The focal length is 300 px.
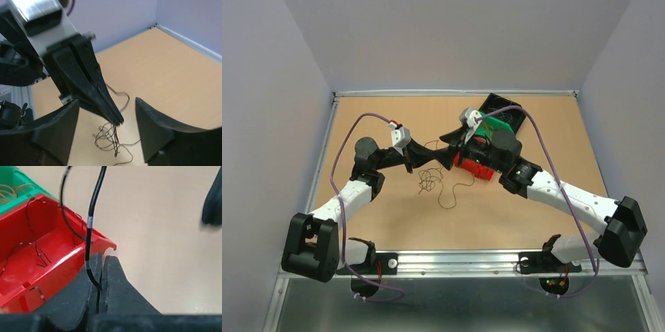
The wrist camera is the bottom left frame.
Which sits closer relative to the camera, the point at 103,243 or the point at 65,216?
the point at 103,243

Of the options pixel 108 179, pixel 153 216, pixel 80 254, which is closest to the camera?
pixel 80 254

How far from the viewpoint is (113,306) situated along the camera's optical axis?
0.273 feet

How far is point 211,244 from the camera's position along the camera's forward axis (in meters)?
0.483

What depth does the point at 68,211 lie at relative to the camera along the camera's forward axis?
447mm

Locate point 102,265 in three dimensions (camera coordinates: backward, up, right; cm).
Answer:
(-12.4, -0.7, -0.3)

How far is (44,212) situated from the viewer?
17.15 inches

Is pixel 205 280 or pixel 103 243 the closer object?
pixel 103 243

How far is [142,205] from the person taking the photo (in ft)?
1.754

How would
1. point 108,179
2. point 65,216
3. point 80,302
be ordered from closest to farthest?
point 80,302 → point 65,216 → point 108,179

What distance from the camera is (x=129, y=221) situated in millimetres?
507

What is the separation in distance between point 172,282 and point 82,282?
1.132 ft

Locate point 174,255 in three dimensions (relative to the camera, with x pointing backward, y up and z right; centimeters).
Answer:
(-46.4, -1.0, 10.0)

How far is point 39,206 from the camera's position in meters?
0.421

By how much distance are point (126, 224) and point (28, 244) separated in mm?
164

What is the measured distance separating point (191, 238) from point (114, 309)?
0.432 meters

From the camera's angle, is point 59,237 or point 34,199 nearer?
point 34,199

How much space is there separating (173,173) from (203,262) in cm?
22.9

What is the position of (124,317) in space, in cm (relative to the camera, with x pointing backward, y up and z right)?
(-3.5, -0.8, 0.2)

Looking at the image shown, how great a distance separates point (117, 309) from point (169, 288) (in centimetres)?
35.7

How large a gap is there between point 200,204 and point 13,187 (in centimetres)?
34.1

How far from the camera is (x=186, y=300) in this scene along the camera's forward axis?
414mm

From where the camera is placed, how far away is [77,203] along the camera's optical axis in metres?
0.526
